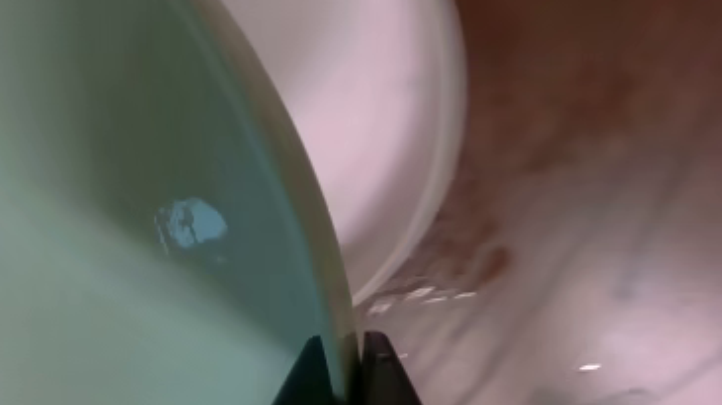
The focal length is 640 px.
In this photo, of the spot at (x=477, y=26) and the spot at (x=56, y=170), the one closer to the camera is the spot at (x=56, y=170).
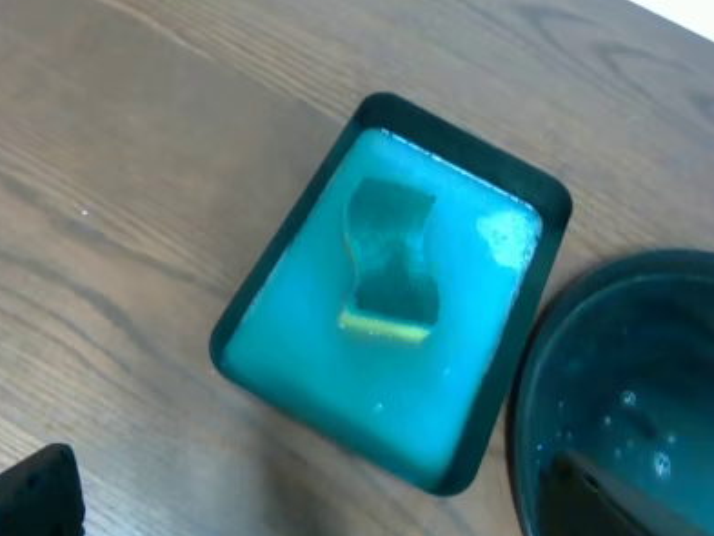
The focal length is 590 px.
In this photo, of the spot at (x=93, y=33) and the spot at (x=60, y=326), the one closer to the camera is the spot at (x=60, y=326).
